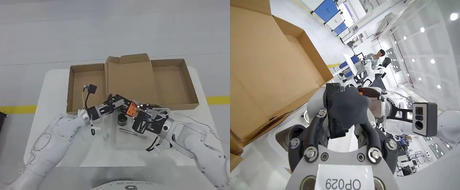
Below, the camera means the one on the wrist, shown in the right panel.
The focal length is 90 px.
(1) Which is the more distant of the point at 298,105 and the knob at pixel 348,107?
Solution: the point at 298,105
(2) Depth reading at the point at 365,62 (centimeters)?
Solution: roughly 248.4cm
(3) What's the camera's distance to the point at 325,5 (centimeters)?
Solution: roughly 349.4cm
(4) What's the distance from my viewpoint to the point at 291,26 (centimeters)?
Solution: roughly 39.1cm
(5) Quick one: depth of the point at 275,120 (centimeters)?
Solution: roughly 14.8cm
